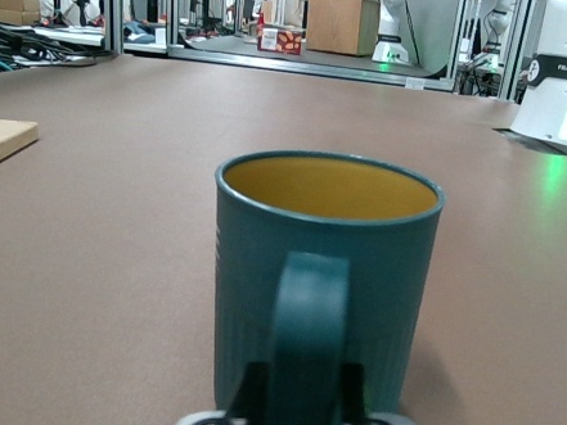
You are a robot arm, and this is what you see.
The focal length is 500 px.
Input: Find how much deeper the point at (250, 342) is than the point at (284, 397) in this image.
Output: About 3.7 centimetres.
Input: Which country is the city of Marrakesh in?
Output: Morocco
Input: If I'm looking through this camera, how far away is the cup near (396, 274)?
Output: The depth is 15.3 centimetres.
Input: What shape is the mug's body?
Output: Roughly cylindrical
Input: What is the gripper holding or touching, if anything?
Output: The handle of a mug
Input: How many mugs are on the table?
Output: One
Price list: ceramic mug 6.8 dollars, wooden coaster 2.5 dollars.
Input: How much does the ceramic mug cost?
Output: 6.8 dollars
